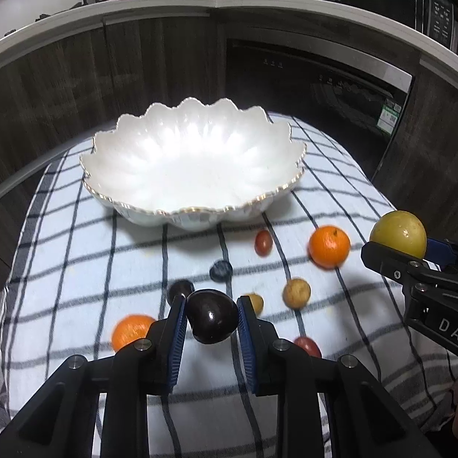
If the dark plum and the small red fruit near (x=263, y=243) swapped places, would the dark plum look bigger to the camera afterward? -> no
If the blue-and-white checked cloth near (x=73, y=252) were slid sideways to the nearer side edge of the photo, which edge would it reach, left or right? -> left
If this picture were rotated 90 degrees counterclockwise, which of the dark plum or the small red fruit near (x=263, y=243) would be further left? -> the small red fruit
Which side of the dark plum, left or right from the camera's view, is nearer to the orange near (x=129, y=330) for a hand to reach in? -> left
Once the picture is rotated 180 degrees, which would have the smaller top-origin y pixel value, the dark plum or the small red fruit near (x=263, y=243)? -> the dark plum
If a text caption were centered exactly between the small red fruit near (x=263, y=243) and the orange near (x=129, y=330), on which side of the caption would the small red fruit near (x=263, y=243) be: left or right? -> right
